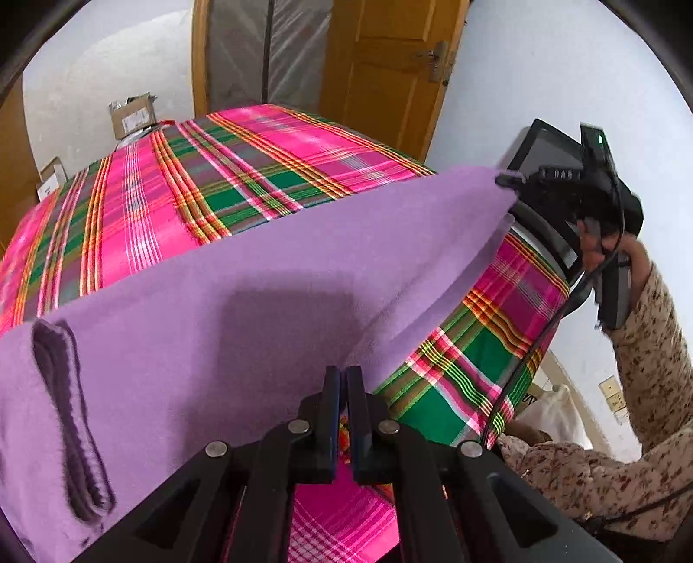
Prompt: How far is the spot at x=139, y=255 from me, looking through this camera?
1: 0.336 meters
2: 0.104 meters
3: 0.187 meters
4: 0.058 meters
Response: 3

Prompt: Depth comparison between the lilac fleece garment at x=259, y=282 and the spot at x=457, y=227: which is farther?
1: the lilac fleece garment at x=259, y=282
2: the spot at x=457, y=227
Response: 2

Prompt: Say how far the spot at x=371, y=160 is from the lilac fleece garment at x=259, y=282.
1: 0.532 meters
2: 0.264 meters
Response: 2

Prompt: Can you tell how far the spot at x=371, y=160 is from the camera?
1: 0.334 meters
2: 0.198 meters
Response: 1

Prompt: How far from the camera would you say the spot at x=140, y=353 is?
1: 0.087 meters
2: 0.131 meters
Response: 2

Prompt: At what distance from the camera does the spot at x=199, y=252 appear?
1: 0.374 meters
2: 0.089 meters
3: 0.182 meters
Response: 3

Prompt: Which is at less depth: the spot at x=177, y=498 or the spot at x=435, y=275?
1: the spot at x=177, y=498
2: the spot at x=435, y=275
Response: 1

